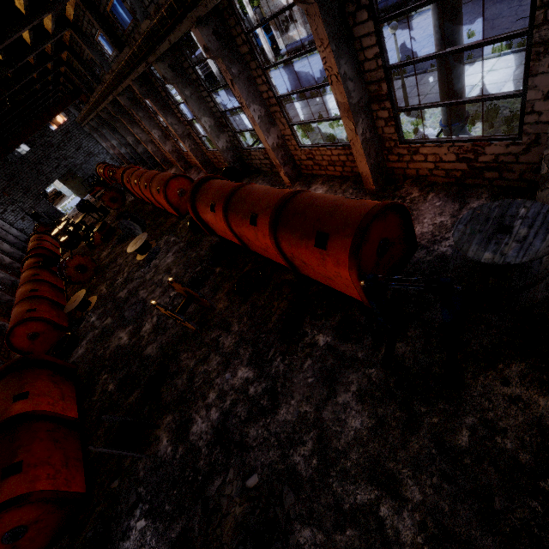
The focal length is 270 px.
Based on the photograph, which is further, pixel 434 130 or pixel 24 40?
pixel 24 40

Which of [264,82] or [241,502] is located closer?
[241,502]

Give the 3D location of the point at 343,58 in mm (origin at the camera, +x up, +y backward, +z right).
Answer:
(5302, -6746, 1697)

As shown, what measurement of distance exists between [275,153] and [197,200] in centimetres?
395

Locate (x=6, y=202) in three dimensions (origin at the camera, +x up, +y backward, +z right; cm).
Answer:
(945, -3622, -3537)

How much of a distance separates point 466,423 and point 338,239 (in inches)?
163

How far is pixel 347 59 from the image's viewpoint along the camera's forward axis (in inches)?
269

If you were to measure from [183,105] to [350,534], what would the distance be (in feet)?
210

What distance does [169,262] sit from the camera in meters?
14.3

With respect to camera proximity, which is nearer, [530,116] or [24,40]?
[530,116]

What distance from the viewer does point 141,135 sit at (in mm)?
23781

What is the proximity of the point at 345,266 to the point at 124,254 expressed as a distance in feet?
54.5

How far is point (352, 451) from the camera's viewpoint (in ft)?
17.5

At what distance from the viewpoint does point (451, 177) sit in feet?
25.8

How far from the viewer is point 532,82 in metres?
5.23

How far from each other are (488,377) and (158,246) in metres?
15.9

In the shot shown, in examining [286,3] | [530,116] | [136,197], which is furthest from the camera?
[286,3]

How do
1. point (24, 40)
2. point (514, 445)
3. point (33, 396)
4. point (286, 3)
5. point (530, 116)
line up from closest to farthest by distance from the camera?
point (514, 445)
point (530, 116)
point (33, 396)
point (24, 40)
point (286, 3)

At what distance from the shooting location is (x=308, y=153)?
1138 cm

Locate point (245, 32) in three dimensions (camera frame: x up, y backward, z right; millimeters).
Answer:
(7718, -8742, -915)

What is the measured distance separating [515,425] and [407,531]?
7.99 feet

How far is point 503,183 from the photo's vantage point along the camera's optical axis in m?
7.04

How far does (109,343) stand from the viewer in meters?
12.4
